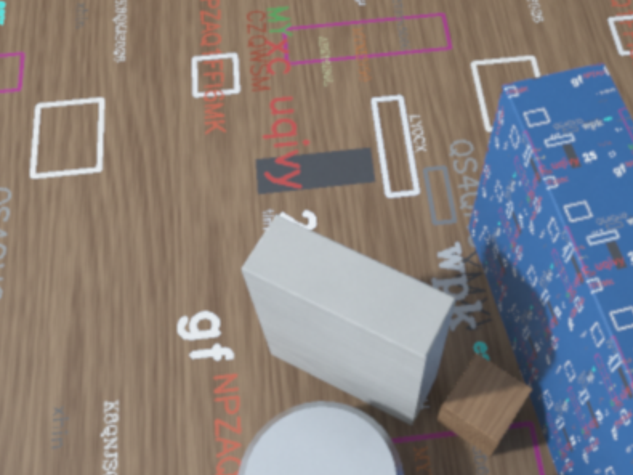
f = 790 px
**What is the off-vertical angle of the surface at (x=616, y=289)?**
Approximately 90 deg

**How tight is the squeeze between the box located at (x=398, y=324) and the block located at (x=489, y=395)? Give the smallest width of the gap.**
Approximately 1.1 cm

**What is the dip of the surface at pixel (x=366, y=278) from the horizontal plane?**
Approximately 0 deg

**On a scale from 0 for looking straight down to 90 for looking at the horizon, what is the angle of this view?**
Approximately 27 deg

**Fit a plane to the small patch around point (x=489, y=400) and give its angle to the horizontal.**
Approximately 0 deg

